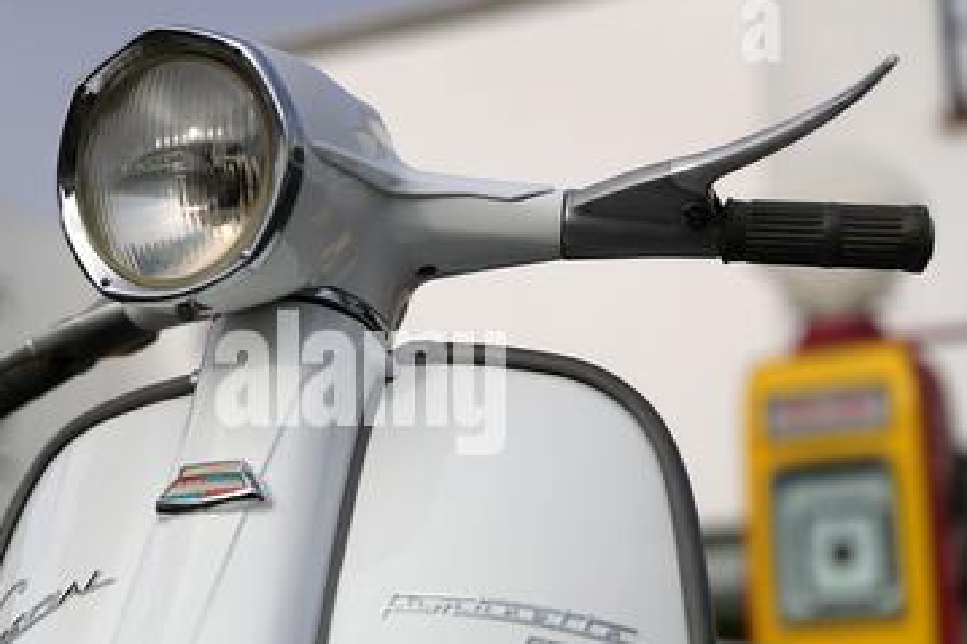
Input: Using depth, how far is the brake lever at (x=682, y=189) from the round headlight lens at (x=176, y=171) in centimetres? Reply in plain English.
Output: The straight-line distance between the brake lever at (x=682, y=189) and the round headlight lens at (x=176, y=171) is 28cm.
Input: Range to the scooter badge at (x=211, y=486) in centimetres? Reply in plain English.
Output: The range from the camera to the scooter badge at (x=211, y=486) is 134cm.
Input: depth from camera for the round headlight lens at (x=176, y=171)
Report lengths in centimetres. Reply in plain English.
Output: The distance between the lens and the round headlight lens at (x=176, y=171) is 136cm.
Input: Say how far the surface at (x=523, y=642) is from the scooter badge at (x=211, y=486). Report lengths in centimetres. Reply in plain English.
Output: Going straight from the surface at (x=523, y=642) to the scooter badge at (x=211, y=486) covers 18cm.
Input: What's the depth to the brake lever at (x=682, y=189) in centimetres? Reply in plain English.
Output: The depth of the brake lever at (x=682, y=189) is 141cm.
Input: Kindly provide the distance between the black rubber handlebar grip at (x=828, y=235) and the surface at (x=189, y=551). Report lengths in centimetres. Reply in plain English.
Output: Measured in 3D, the distance from the black rubber handlebar grip at (x=828, y=235) to the surface at (x=189, y=551) is 40cm.
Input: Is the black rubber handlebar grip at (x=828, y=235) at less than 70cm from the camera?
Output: No
